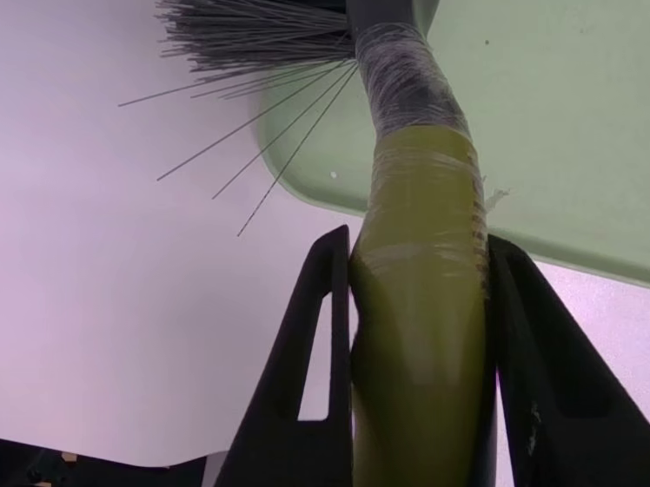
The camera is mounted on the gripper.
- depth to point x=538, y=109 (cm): 25
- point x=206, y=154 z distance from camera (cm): 27
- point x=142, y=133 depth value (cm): 27
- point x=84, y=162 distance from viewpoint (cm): 27
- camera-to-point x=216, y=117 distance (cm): 26
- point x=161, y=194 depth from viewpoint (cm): 27
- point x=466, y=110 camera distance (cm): 25
